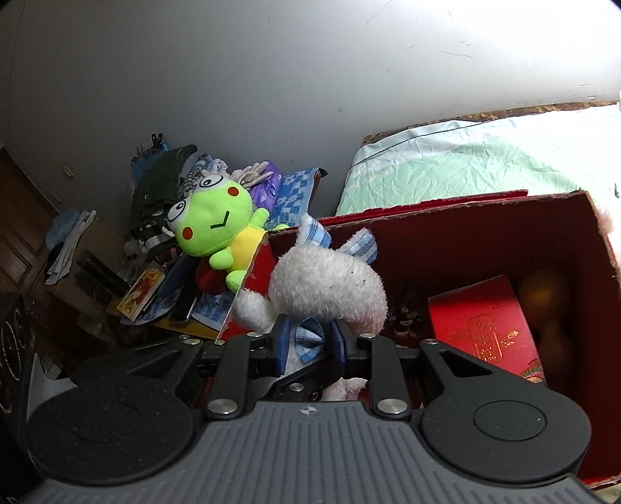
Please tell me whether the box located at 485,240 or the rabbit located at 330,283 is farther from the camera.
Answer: The box
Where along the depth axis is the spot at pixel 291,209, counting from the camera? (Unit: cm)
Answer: 56.5 cm
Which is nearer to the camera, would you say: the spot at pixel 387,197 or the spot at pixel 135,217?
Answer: The spot at pixel 387,197
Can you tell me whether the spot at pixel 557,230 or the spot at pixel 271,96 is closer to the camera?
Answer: The spot at pixel 557,230
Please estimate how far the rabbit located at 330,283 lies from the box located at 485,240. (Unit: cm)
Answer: 14.5 cm
